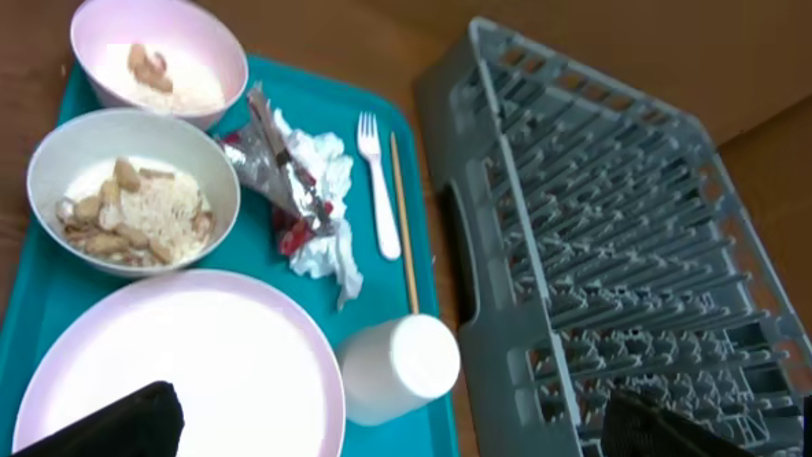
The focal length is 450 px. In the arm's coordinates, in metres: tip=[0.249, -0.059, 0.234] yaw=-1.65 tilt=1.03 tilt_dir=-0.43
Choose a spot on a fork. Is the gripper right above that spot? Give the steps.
Fork: at (366, 132)
Where the gripper would land: (201, 449)
Offset right in the picture ≈ 0.102 m
Offset up in the picture ≈ 0.302 m
Picture right, in the arm's axes = (cos(yaw), sin(yaw)) = (cos(-1.65), sin(-1.65)) = (-0.079, -0.997)
Picture up, in the arm's axes = (-sin(yaw), cos(yaw)) = (0.997, -0.079)
Move = offset right × picture right + offset up × picture up = 0.102 × (-0.079, -0.997) + 0.302 × (0.997, -0.079) = (0.293, -0.126) m
Target = tip + move = (0.249, -0.059) + (0.293, -0.126) = (0.542, -0.185) m
Distance to move = √(0.293² + (-0.126)²) = 0.319 m
Lined up (within 0.02 m)? 0.319 ≥ 0.02, so no
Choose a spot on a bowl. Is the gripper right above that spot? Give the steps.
Bowl: at (113, 132)
Where the gripper would land: (201, 449)
Offset right in the picture ≈ -0.099 m
Offset up in the picture ≈ 0.191 m
Picture right, in the arm's axes = (cos(yaw), sin(yaw)) = (cos(-1.65), sin(-1.65)) = (-0.079, -0.997)
Picture up, in the arm's axes = (-sin(yaw), cos(yaw)) = (0.997, -0.079)
Move = offset right × picture right + offset up × picture up = -0.099 × (-0.079, -0.997) + 0.191 × (0.997, -0.079) = (0.198, 0.084) m
Target = tip + move = (0.249, -0.059) + (0.198, 0.084) = (0.447, 0.025) m
Distance to move = √(0.198² + 0.084²) = 0.215 m
Lined up (within 0.02 m)? 0.215 ≥ 0.02, so no
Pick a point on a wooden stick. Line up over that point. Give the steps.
Wooden stick: at (394, 144)
Where the gripper would land: (201, 449)
Offset right in the picture ≈ 0.136 m
Offset up in the picture ≈ 0.301 m
Picture right, in the arm's axes = (cos(yaw), sin(yaw)) = (cos(-1.65), sin(-1.65)) = (-0.079, -0.997)
Picture up, in the arm's axes = (-sin(yaw), cos(yaw)) = (0.997, -0.079)
Move = offset right × picture right + offset up × picture up = 0.136 × (-0.079, -0.997) + 0.301 × (0.997, -0.079) = (0.289, -0.159) m
Target = tip + move = (0.249, -0.059) + (0.289, -0.159) = (0.538, -0.218) m
Distance to move = √(0.289² + (-0.159)²) = 0.330 m
Lined up before moving (within 0.02 m)? 0.330 ≥ 0.02, so no
